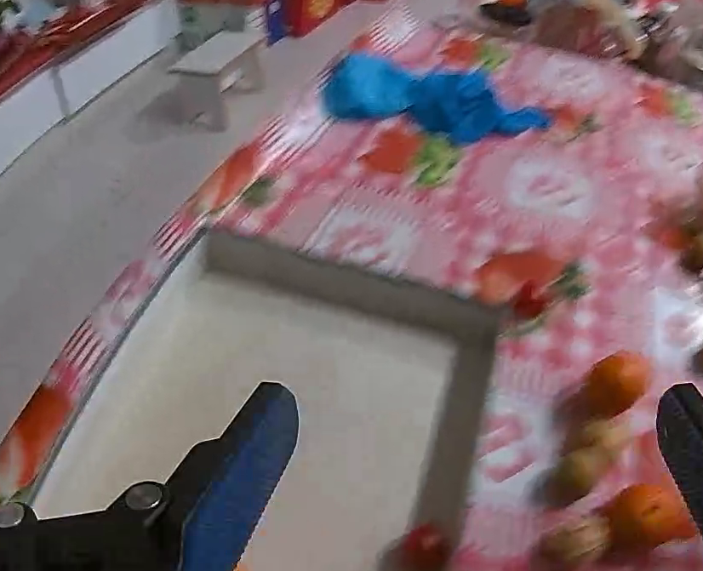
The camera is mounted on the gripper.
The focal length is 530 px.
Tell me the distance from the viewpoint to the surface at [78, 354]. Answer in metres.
That's 0.290 m.
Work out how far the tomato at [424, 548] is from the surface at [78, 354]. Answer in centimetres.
That's roughly 22.4 cm.
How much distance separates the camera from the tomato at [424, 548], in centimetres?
It's roughly 22.9 cm from the lens.
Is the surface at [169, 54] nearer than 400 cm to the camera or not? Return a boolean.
true
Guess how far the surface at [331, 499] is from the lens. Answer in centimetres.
26.1 cm or so.
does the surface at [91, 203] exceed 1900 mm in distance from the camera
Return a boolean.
false
